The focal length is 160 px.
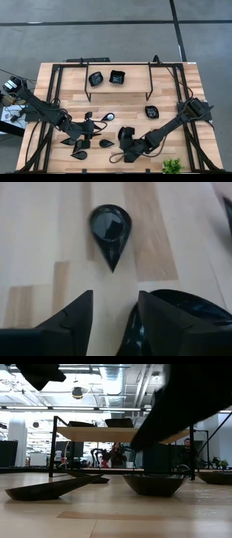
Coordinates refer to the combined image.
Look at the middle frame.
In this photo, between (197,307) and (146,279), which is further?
(146,279)

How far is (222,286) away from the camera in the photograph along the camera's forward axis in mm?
178

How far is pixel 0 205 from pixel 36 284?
12.4 centimetres

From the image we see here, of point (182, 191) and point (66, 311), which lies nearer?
point (66, 311)

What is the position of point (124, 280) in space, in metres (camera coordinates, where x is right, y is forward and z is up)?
(0.008, 0.168, -0.013)

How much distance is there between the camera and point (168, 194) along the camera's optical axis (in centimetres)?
22.3

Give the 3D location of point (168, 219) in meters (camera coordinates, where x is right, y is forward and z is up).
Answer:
(0.065, 0.206, 0.062)

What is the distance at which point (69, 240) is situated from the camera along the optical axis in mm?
179

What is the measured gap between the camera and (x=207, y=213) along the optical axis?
21.7 cm

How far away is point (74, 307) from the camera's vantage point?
7.6 centimetres

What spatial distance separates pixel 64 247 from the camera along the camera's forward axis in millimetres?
175

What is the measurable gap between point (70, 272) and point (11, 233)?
0.290ft

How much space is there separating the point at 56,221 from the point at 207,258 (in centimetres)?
18.4

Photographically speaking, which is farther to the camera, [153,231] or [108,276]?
[153,231]

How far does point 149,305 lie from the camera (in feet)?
0.290

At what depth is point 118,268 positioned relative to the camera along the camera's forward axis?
17.3 centimetres

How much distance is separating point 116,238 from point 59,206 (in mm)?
91

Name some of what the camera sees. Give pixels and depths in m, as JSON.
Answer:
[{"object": "wavy plate", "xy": [197, 308], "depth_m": 0.131}]
